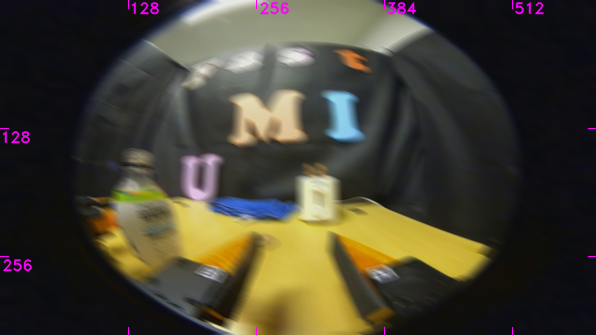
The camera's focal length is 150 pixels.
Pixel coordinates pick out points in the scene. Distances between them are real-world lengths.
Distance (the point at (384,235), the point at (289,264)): 25.2 cm.
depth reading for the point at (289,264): 22.6 cm.
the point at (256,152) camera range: 66.1 cm.
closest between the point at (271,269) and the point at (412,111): The point at (271,269).
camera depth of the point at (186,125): 68.8 cm.
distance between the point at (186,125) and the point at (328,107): 84.8 cm.
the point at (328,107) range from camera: 62.8 cm.
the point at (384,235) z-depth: 30.6 cm.
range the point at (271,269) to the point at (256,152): 56.3 cm.
